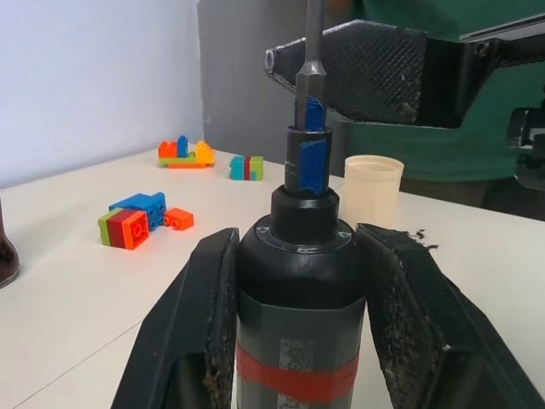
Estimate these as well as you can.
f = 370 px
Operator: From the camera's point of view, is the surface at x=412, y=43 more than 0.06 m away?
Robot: yes
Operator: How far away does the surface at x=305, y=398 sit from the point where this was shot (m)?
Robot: 0.090
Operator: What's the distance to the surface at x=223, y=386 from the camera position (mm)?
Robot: 66
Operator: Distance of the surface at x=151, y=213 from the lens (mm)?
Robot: 430
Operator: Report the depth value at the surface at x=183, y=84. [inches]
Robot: 33.3
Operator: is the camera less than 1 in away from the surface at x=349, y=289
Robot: no
